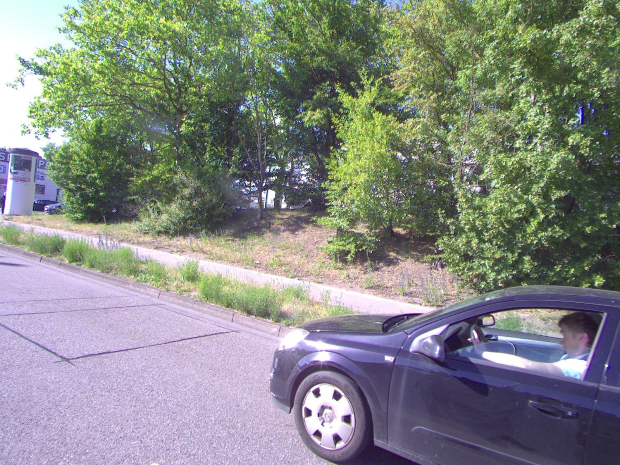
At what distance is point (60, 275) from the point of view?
29.3ft

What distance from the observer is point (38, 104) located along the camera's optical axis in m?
17.8

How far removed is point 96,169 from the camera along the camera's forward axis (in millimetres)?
18465

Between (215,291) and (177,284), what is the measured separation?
1.18 m

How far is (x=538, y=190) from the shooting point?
25.7 ft

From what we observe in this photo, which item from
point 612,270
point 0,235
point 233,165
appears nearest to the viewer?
point 612,270

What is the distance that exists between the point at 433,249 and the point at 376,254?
6.02ft

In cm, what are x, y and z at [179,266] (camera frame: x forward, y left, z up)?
(1004, 336, -84)

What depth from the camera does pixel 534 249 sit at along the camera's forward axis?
8.17m

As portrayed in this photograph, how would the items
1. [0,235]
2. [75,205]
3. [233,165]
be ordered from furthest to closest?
[75,205] → [233,165] → [0,235]

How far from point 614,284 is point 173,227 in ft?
49.2

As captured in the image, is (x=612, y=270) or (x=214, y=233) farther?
(x=214, y=233)

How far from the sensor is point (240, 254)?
13.3m

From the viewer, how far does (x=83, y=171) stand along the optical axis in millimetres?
19575

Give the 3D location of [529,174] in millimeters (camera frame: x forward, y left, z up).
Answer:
(9092, -5321, 1341)

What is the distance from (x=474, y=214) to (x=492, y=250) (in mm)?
874

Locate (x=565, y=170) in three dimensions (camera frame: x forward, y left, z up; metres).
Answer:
(7.41, -5.06, 1.17)

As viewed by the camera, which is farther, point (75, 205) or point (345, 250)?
point (75, 205)

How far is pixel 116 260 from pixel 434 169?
8.95 m

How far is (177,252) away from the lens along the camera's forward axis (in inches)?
556

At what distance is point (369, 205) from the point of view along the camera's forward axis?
12.1 m

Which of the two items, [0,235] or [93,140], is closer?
[0,235]

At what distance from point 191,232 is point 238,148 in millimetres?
4444
